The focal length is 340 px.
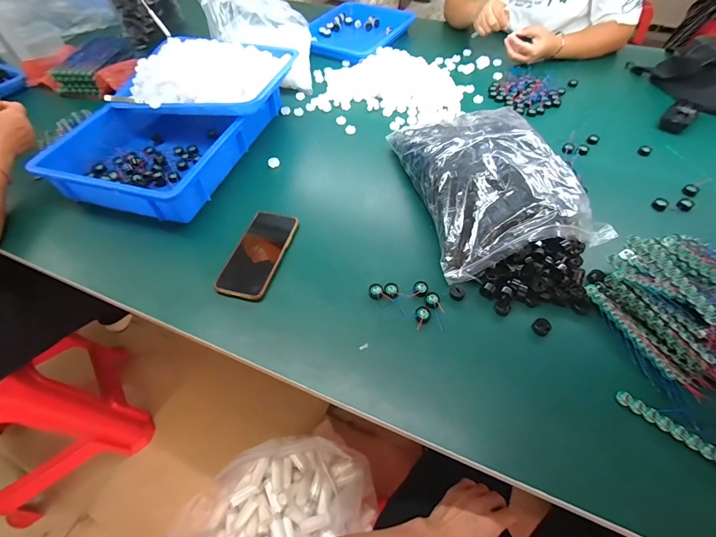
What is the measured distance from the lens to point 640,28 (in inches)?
65.23

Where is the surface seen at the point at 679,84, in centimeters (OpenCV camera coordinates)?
(74.8, -42.7, 78.2)

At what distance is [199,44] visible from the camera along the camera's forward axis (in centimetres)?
69.5

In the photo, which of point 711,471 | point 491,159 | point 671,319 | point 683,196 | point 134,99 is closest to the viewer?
point 711,471

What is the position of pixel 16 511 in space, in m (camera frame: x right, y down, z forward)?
(-0.887, 0.631, 0.876)

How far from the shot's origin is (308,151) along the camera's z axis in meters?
0.705

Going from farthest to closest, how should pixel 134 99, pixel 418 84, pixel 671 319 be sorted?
pixel 418 84 → pixel 134 99 → pixel 671 319

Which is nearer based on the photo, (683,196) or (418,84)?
(683,196)

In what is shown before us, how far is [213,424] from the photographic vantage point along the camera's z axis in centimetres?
110.6

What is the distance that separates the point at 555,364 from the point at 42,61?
52.36 inches

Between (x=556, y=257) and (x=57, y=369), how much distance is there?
47.91 inches

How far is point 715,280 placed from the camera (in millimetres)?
416

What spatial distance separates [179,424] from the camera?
1.069m

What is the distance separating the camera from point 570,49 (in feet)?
3.293

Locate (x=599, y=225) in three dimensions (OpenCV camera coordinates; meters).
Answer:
(0.348, -0.061, 0.484)

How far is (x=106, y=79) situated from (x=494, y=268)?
95.2 cm

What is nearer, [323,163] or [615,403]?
[615,403]

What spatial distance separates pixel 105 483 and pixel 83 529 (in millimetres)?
105

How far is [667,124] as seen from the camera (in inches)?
27.18

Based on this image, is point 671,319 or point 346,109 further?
point 346,109

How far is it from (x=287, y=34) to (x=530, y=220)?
30.44 inches

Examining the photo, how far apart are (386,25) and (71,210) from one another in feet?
3.121

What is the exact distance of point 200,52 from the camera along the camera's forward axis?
0.690 metres
